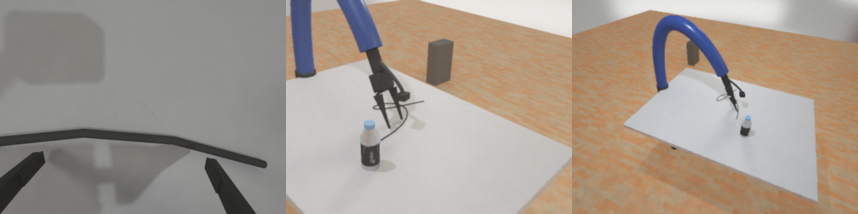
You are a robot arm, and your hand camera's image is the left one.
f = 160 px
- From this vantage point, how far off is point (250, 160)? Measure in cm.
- Depth: 10.9 centimetres.
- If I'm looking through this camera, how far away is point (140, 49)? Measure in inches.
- Maybe 4.3 inches.
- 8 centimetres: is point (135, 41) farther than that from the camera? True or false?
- True
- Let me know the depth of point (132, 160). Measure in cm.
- Point (132, 160) sits about 10.4 centimetres away.
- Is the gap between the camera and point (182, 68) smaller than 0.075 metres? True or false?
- False
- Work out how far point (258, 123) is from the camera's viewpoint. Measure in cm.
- Somewhere near 11.8 centimetres.
